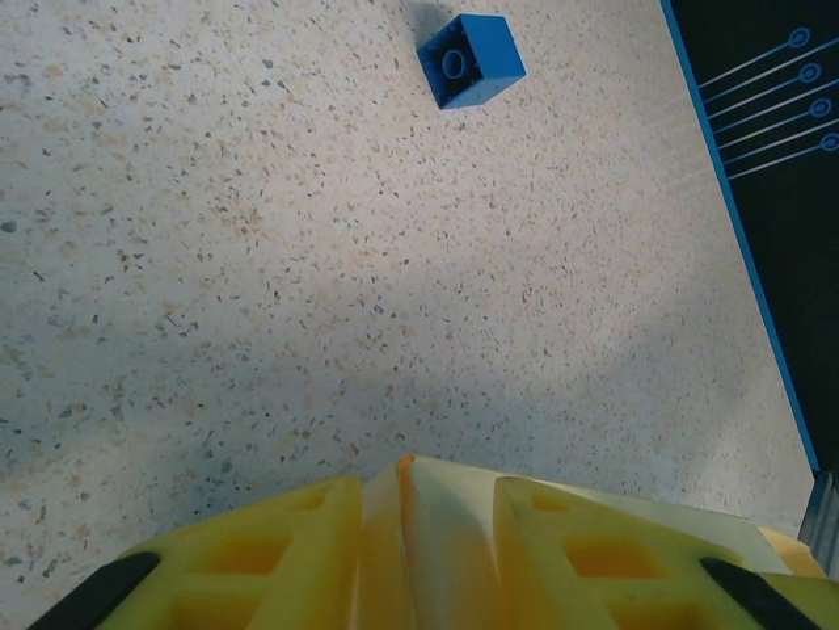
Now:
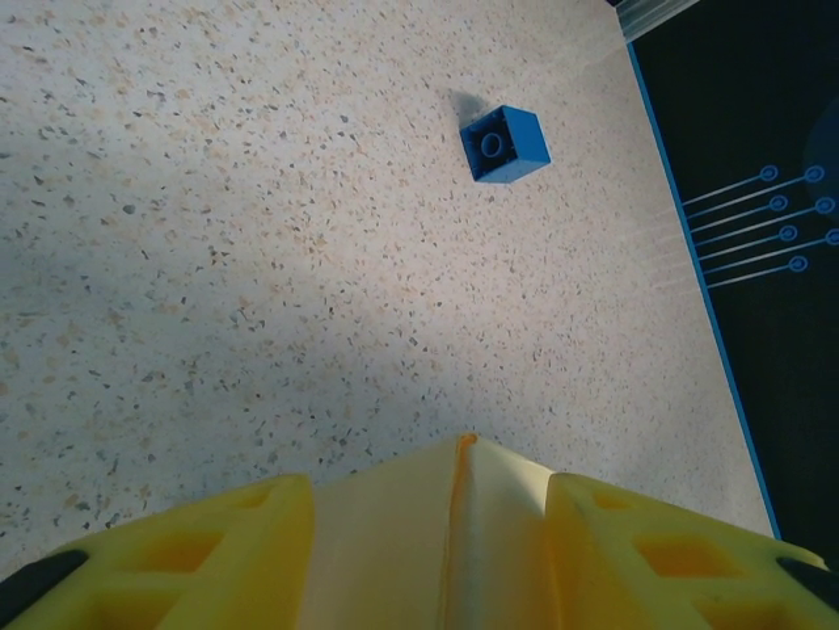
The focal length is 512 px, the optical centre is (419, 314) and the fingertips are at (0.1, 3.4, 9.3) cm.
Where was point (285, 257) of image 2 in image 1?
[213, 245]
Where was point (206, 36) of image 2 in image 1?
out of view
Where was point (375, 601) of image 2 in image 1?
out of view
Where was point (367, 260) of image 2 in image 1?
[315, 229]
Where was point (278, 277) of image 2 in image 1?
[208, 270]
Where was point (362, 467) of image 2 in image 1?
[331, 456]
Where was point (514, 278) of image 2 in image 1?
[495, 215]
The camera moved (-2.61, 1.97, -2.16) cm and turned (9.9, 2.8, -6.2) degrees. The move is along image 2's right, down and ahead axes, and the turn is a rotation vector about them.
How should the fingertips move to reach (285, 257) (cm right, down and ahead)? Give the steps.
In image 1: (213, 245)
Lens distortion: small
Corrected for the turn = (213, 245) rotated by (-9.9, -2.8, 6.2) degrees = (190, 310)
Parallax in x = 190 − 285 = -95 px
Pixels from centre = 190 − 419 = -229 px
Depth = (focal length × move right − pixels from centre × move ahead) / parallax = (512 × (-2.61) − (-229) × (-2.16)) / (-95) = (-1336.32 − 494.64) / (-95) = -1830.96 / (-95) = 19.3 cm
Right of the camera = (x − centre x) × depth / focal length = (285 − 419) × 19.3 / 512 = -5.1 cm
Down from the camera = (y − centre y) × depth / focal length = (257 − 314) × 19.3 / 512 = -2.1 cm
Offset = (right, down, depth) − fingertips = (-5.1, -2.1, 19.3) − (0.1, 3.4, 9.3) = (-5.2, -5.5, 10.0) cm
Between the fingers? no
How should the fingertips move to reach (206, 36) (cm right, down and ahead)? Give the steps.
In image 1: out of view, so can't triangulate
Depth by eye ≈ 19.0 cm
Right of the camera = (x − centre x) × depth / focal length = (206 − 419) × 19.0 / 512 = -7.9 cm
Down from the camera = (y − centre y) × depth / focal length = (36 − 314) × 19.0 / 512 = -10.3 cm
Offset = (right, down, depth) − fingertips = (-7.9, -10.3, 19.0) − (0.1, 3.4, 9.3) = (-8.0, -13.7, 9.7) cm
Between the fingers? no
